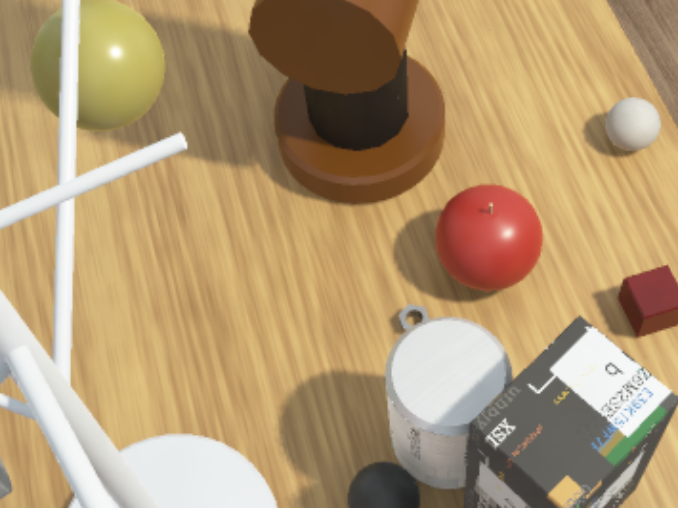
Looking at this photo, what's the depth of the surface at (409, 407), in inches?
25.6
Of the two, the surface at (633, 489) and the ball at (104, 65), which one is farther back?
surface at (633, 489)
The surface at (589, 104) vs the surface at (403, 0), which is nearer the lens?
surface at (403, 0)
Distance of the ball at (104, 65) relative to the surface at (633, 489), in inches?
16.7
Tell me the distance between the camera and the surface at (388, 142). Answer in inches.
32.6
For this image, is the surface at (491, 465) less than 10 inches away from the camera? (Y/N)
N
